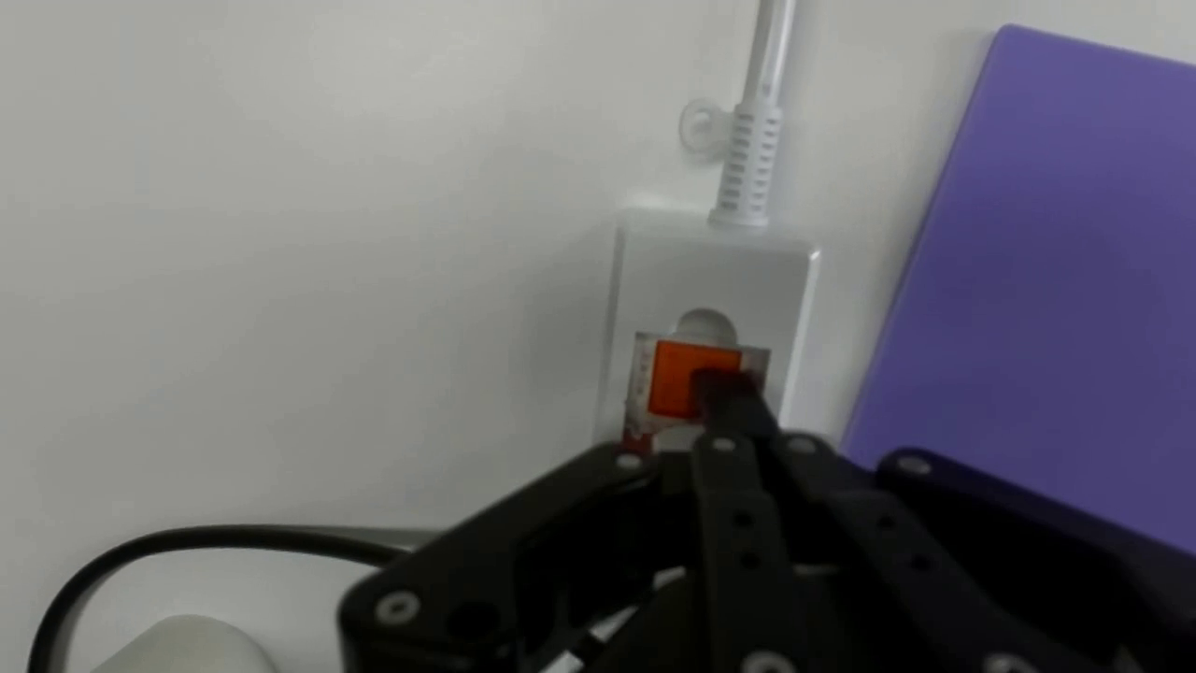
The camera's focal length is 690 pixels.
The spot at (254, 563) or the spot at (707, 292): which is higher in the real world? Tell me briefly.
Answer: The one that's higher is the spot at (707, 292).
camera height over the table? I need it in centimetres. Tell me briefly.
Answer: The camera is 19.7 cm above the table.
